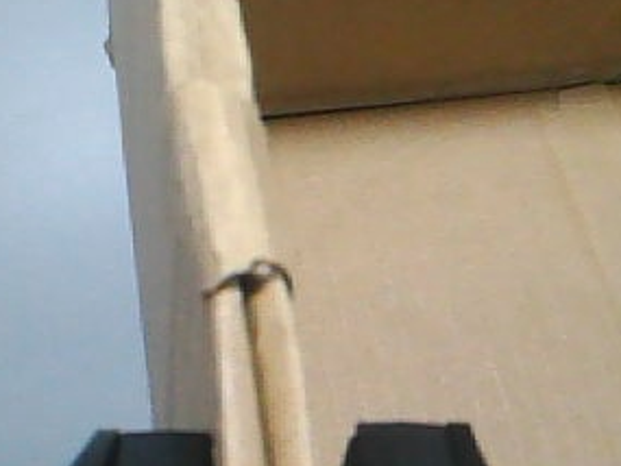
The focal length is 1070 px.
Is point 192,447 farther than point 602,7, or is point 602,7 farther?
point 602,7

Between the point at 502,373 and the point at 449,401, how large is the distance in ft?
0.06

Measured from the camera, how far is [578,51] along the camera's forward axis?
0.35 metres

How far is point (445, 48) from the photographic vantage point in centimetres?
33.8

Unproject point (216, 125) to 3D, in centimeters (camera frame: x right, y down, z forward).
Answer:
(-1.0, -1.1, 11.3)

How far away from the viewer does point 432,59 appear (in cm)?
34.1

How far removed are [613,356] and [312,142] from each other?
0.11 m

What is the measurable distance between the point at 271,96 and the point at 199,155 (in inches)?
9.17

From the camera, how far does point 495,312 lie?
32.5 cm

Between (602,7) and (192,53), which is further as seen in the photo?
(602,7)

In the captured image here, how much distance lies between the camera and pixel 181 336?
126 millimetres

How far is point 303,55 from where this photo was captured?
1.076 feet

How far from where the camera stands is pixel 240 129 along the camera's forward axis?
0.11 metres

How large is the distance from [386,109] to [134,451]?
10.55 inches

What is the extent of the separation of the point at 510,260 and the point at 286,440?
0.25m

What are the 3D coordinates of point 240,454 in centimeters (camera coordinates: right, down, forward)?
(-0.6, 1.9, 9.4)

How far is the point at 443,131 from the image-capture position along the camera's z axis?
35.6cm

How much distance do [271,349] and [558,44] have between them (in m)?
0.27

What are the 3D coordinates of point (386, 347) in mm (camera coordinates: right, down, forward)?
(22, 33, 314)

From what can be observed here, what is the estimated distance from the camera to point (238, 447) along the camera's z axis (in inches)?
3.73
